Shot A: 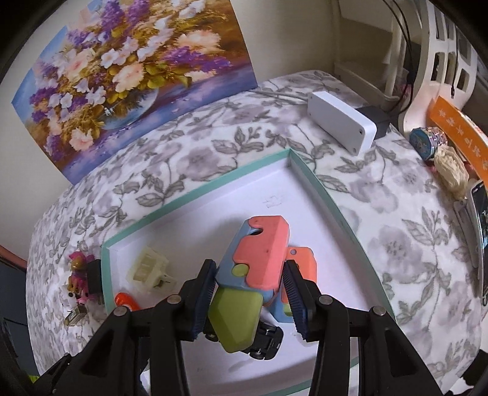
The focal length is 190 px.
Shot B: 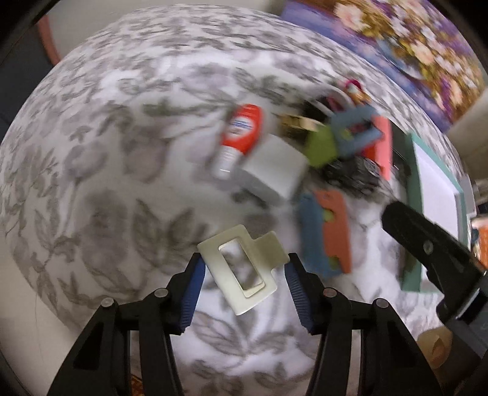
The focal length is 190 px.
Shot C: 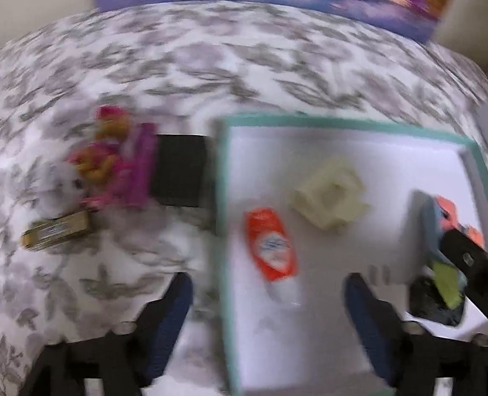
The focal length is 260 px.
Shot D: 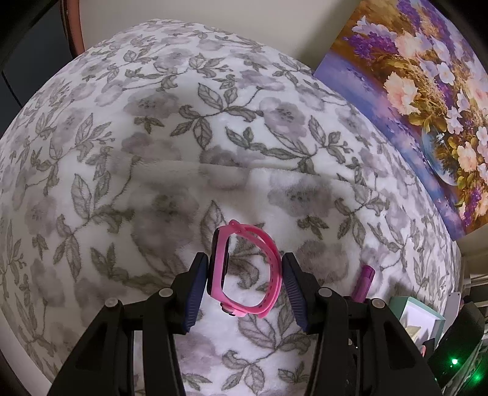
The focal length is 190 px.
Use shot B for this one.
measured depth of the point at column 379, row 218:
0.171 m
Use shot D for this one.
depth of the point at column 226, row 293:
0.146 m
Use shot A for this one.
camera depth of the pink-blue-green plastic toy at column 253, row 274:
0.108 m
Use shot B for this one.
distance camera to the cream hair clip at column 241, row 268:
0.136 m
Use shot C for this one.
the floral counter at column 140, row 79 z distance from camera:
0.255 m
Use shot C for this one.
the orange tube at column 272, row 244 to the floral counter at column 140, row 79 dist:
0.229 m
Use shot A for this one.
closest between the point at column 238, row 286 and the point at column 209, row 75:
the point at column 238, row 286
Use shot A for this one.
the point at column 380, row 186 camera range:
0.193 m
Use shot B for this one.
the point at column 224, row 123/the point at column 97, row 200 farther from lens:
the point at column 224, row 123
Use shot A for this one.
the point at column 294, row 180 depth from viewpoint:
0.220 m
